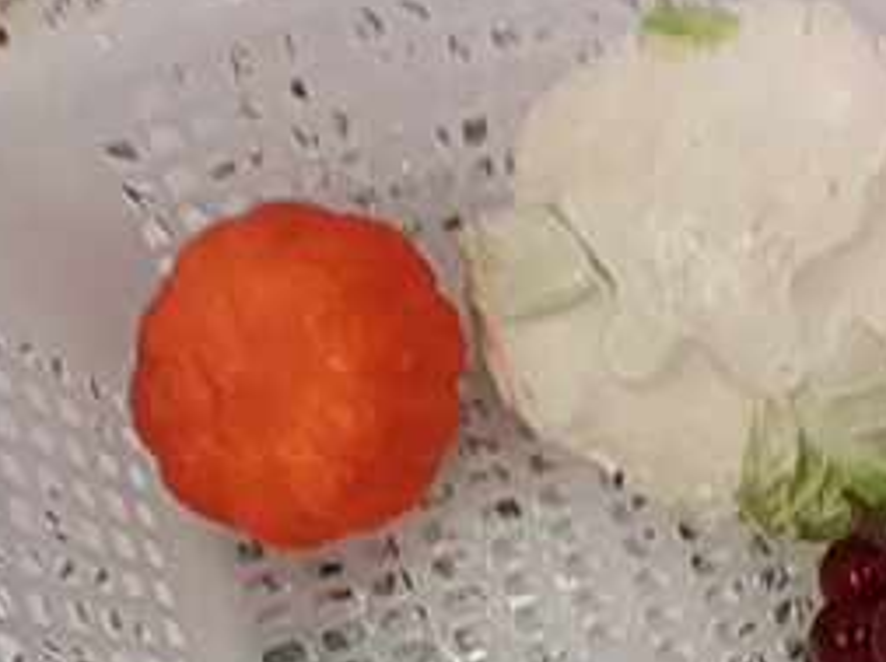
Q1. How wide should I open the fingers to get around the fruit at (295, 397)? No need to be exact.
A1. 0.07 meters

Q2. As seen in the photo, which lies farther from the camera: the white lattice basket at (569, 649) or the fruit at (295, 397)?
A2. the white lattice basket

